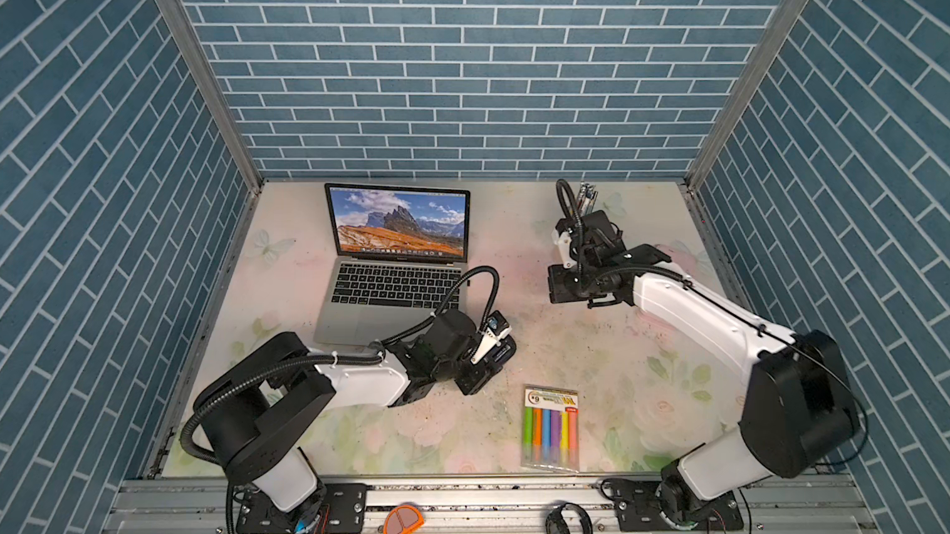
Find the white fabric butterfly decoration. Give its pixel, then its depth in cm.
(260, 237), 111.5 cm
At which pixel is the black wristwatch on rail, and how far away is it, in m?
(559, 533), 0.693 m
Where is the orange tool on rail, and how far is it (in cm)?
(401, 522), 71.3 cm
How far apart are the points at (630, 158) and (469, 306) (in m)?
0.604
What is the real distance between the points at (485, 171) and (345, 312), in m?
0.532
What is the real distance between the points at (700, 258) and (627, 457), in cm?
50.6
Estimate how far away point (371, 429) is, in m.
0.839
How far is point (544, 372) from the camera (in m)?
0.906
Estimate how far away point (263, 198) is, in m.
1.212
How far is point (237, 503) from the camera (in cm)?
73.9
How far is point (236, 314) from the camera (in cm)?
98.3
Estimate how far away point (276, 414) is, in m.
0.452
